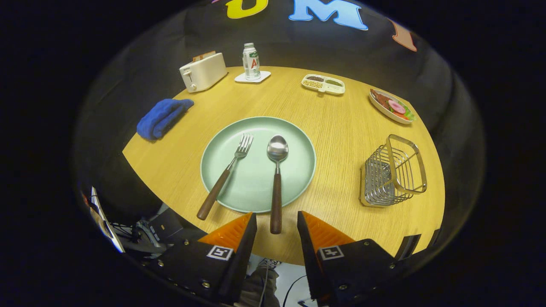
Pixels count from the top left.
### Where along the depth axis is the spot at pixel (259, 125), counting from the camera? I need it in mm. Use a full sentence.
The distance from the camera to the spot at pixel (259, 125) is 299mm.

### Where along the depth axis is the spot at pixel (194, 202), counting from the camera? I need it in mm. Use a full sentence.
The distance from the camera to the spot at pixel (194, 202) is 218mm.

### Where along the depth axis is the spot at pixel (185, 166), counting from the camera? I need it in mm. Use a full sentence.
The distance from the camera to the spot at pixel (185, 166) is 264mm.

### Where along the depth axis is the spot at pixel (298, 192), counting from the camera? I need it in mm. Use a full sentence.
The distance from the camera to the spot at pixel (298, 192) is 200mm.

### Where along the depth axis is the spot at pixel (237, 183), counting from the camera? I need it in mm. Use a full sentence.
The distance from the camera to the spot at pixel (237, 183) is 234mm.

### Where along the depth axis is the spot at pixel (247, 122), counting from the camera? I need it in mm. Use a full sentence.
The distance from the camera to the spot at pixel (247, 122) is 293mm.

